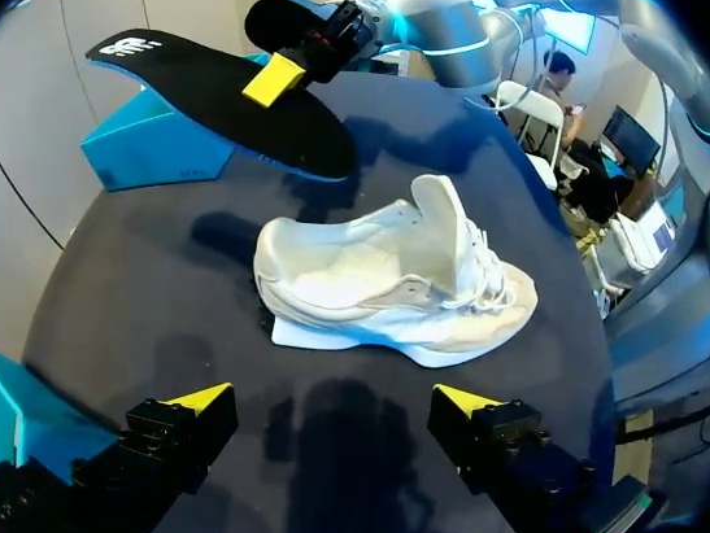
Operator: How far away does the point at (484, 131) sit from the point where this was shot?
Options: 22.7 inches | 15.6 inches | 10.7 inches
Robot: 22.7 inches
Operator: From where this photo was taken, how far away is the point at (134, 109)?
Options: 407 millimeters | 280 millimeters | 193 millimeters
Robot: 407 millimeters
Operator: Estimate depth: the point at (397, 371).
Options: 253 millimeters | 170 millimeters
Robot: 253 millimeters
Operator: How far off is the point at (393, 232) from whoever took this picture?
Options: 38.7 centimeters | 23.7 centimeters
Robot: 23.7 centimeters
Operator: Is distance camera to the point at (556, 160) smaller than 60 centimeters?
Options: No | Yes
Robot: No
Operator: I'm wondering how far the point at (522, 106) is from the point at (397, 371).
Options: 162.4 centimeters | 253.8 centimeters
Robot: 162.4 centimeters
